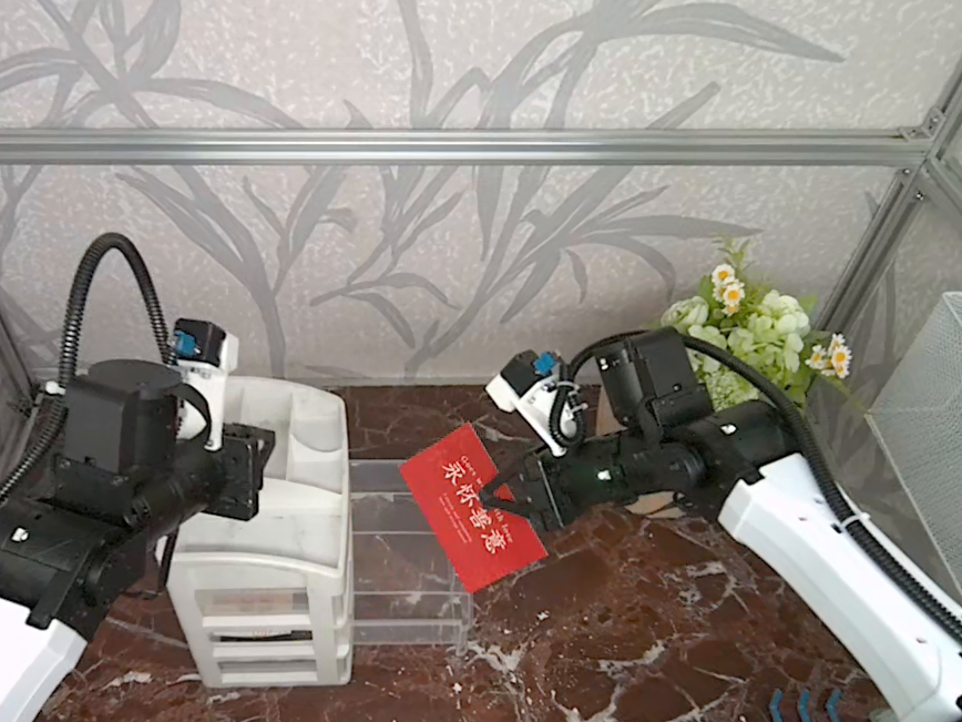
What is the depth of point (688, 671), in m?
0.94
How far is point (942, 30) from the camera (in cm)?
88.0
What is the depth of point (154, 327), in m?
0.58
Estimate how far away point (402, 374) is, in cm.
127.2
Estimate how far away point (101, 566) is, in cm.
46.6
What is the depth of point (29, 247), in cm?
108.5
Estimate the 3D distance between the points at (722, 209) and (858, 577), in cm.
70.9
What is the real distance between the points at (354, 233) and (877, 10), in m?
0.63
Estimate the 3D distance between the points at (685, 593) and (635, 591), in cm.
6.1
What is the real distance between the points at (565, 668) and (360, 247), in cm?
59.5
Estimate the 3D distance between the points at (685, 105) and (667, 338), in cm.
48.6
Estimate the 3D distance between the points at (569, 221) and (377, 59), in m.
0.33
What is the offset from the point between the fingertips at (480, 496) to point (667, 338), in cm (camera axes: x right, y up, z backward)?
12.2, 12.7, 15.7
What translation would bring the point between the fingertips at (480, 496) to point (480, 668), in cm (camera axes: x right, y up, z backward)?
2.2, -20.9, -17.7
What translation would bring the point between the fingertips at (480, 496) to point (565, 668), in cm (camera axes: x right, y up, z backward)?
12.0, -20.7, -17.1
